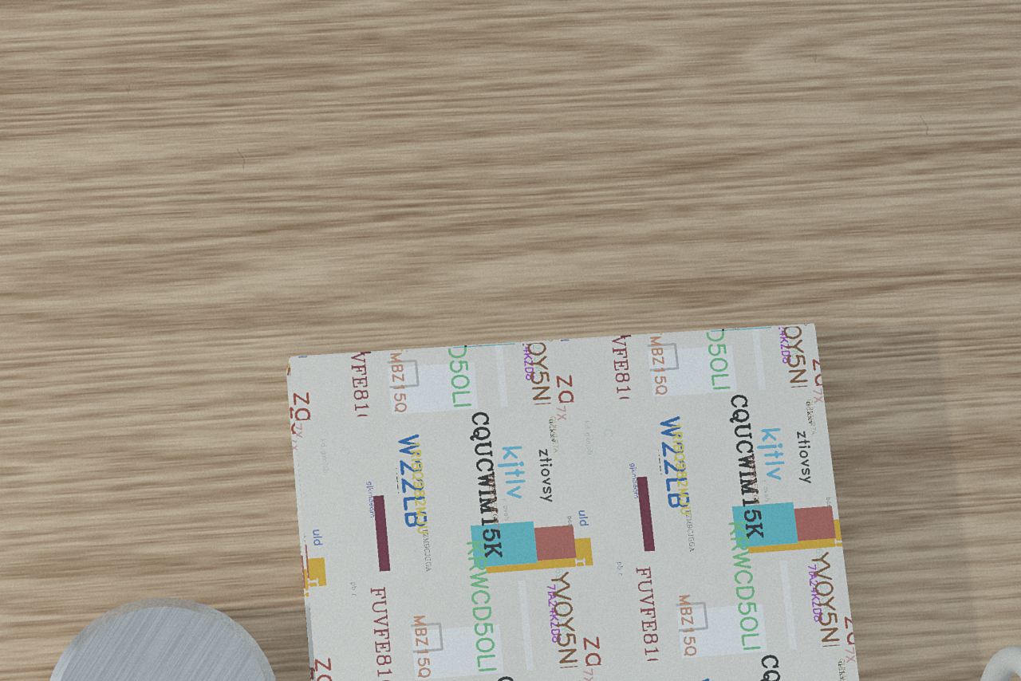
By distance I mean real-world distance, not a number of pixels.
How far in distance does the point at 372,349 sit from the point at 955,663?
256 mm

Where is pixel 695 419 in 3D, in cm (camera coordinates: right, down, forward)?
(7.0, 3.0, 107.2)

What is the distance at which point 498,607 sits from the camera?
1045mm

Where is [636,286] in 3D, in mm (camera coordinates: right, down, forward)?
(50, -21, 1108)

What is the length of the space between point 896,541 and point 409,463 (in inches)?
7.72

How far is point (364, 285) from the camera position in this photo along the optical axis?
1094 millimetres

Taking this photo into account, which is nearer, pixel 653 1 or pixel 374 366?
pixel 374 366

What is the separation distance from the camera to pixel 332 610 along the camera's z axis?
3.400 ft

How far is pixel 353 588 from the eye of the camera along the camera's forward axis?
1.039 meters

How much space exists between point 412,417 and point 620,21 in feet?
0.634

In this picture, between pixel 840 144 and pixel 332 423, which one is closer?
pixel 332 423

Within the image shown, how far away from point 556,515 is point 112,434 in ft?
0.562

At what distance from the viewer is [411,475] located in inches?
41.43

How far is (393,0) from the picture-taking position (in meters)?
1.124

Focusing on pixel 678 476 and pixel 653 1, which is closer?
pixel 678 476

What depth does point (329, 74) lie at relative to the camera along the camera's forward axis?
111.3 cm

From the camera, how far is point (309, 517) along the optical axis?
104.4 centimetres

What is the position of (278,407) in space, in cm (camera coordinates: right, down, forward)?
(-8.9, 2.6, 107.8)

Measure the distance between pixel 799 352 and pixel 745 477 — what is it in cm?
5.4

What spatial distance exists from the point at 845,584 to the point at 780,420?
0.221 ft

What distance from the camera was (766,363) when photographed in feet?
3.548
